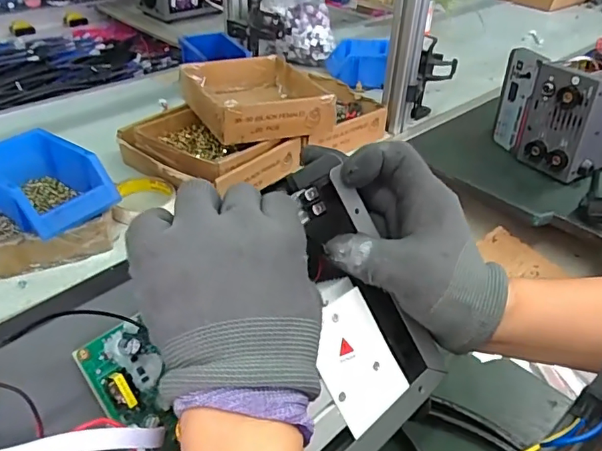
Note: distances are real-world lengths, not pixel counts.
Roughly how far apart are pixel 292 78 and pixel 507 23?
1006mm

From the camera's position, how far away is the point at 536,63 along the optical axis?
0.736 m

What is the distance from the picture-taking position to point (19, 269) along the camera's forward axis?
22.67 inches

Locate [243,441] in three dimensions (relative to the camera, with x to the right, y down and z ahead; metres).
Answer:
(-0.024, 0.090, 0.214)

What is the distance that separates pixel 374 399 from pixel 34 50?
1.294 m

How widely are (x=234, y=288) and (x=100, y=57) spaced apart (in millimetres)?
1246

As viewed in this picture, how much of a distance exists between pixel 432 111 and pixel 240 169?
45.5 cm

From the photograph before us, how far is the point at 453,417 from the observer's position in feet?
1.434

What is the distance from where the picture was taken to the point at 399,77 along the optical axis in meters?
0.843

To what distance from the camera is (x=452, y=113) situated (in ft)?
3.124

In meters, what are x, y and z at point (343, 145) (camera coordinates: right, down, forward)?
(0.067, -0.124, 0.797)

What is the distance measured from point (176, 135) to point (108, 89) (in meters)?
0.345

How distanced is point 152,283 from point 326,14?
0.954 m

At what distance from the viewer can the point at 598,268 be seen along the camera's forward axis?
2.459 feet

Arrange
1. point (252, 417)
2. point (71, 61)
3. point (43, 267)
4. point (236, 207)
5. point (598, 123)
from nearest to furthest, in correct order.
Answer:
point (252, 417) < point (236, 207) < point (43, 267) < point (598, 123) < point (71, 61)

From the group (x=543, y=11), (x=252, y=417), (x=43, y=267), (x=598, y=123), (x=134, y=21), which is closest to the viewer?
(x=252, y=417)

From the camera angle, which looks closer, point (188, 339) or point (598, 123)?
point (188, 339)

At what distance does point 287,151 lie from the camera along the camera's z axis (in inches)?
28.72

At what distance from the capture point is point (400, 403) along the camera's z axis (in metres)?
0.314

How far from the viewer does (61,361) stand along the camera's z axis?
11.93 inches

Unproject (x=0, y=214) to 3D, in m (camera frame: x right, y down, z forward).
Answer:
(-0.366, -0.013, 0.623)

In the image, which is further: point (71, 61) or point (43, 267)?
point (71, 61)

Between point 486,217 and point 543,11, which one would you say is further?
point 543,11
